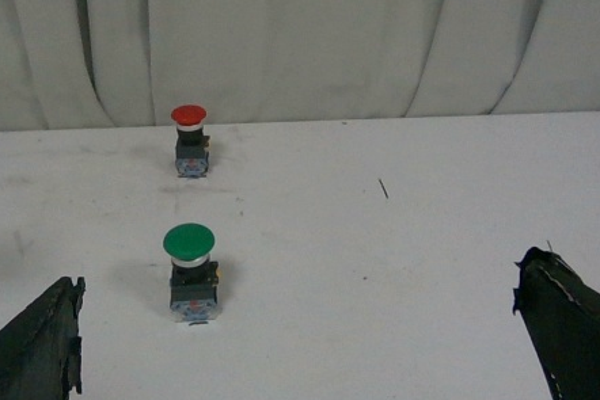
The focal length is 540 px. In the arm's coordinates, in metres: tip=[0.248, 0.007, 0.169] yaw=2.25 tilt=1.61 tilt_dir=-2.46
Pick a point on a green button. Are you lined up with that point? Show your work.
Green button: at (189, 240)
Going straight down, the gripper lands: below the image
Gap right in the image ≈ -0.048 m
Gap up in the image ≈ 0.249 m
Image right, in the arm's axes = (cos(yaw), sin(yaw)) = (cos(2.25), sin(2.25)) = (-0.628, 0.778)
Image up, in the arm's axes = (-sin(yaw), cos(yaw)) = (-0.778, -0.628)
Move = gap right * image right + gap up * image up = -0.048 * (-0.628, 0.778) + 0.249 * (-0.778, -0.628) = (-0.164, -0.194) m
New position = tip + move = (0.248, 0.007) + (-0.164, -0.194) = (0.084, -0.187) m
Length of the move = sqrt((-0.164)^2 + (-0.194)^2) = 0.254 m
Lined up (within 0.02 m)? 0.254 >= 0.02, so no
